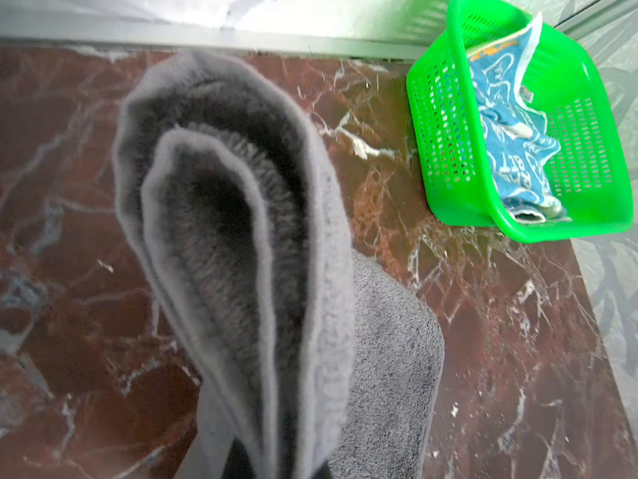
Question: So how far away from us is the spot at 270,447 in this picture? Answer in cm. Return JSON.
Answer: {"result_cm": 6.9}

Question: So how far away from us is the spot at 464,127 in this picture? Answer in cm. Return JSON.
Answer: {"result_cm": 36.9}

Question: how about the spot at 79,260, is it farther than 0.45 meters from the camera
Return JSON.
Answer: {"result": false}

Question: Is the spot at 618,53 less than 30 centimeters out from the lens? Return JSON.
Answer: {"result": false}

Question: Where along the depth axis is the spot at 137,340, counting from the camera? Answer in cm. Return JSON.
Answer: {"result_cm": 23.3}

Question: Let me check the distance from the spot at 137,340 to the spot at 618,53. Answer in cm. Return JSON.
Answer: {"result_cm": 80.5}

